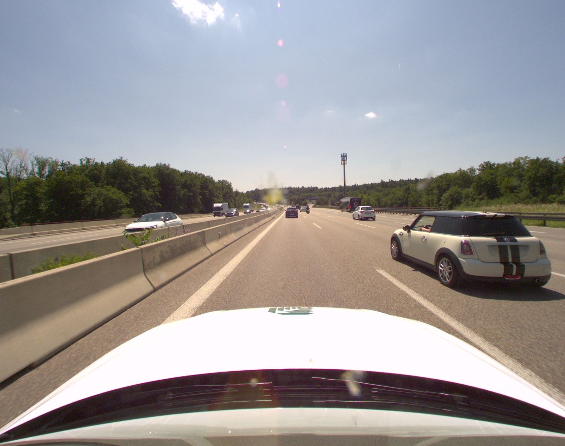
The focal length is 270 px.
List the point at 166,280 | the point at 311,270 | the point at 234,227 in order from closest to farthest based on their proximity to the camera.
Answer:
the point at 166,280, the point at 311,270, the point at 234,227

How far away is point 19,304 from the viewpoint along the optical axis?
2.77 m

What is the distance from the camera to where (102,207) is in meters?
71.9

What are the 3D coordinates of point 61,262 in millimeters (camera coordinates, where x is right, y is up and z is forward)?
(-4168, -729, 5271)

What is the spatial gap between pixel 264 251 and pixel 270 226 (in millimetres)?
11425

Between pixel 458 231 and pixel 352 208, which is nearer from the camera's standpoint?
pixel 458 231

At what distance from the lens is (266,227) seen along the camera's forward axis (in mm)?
19663

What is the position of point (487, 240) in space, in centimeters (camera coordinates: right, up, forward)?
(324, -27, 426)

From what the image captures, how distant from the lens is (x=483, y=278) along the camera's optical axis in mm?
4141

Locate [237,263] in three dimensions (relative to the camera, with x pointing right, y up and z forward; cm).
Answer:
(-118, -105, 734)

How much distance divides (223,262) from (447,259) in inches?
208

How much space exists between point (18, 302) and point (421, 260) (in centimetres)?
658

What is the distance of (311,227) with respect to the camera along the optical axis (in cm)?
1934

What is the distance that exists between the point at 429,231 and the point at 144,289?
213 inches

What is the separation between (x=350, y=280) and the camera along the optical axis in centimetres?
562

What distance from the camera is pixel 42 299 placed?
119 inches

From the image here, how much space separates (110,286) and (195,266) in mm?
2978

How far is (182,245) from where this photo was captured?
6834 millimetres

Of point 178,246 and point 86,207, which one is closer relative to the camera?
point 178,246

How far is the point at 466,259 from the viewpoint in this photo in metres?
4.50

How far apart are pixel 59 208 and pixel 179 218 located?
7669 centimetres

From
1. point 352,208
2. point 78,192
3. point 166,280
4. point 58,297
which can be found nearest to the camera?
point 58,297

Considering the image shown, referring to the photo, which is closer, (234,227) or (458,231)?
(458,231)
